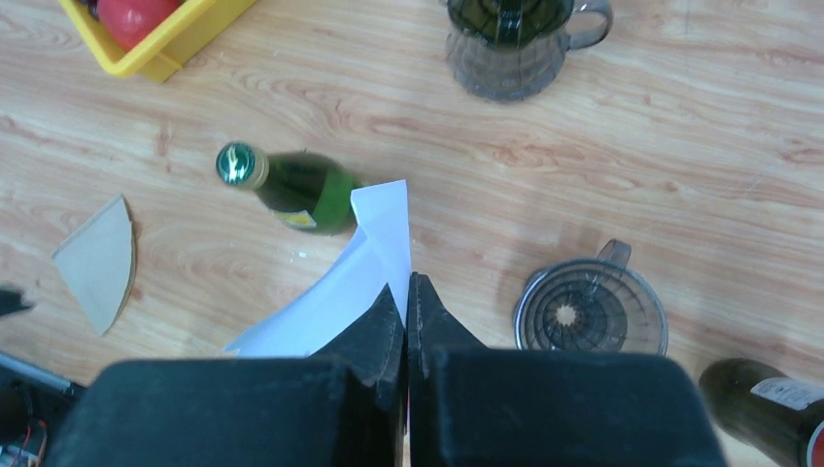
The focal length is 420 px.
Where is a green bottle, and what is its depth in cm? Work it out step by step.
Location: (295, 193)
Endpoints: (277, 216), (297, 152)
Apparent span = √((297 − 277)² + (216 − 152)²) = 67 px
True span ≈ 4.8 cm
Distance = focal length × true span ÷ apparent span = 420 × 4.8 ÷ 67 = 30.1 cm
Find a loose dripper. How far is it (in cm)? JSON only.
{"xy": [590, 311], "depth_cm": 35.5}
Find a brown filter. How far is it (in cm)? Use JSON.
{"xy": [98, 257], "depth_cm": 46.3}
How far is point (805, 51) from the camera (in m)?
0.362
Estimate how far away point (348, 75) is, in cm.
43.1
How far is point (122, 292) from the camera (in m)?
0.452
